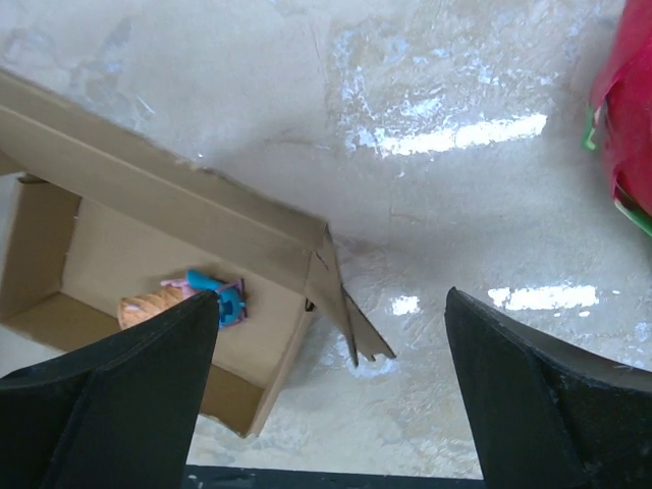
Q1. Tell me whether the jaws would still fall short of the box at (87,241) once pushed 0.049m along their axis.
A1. yes

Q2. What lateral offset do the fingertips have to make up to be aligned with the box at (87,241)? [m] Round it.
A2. 0.18m left

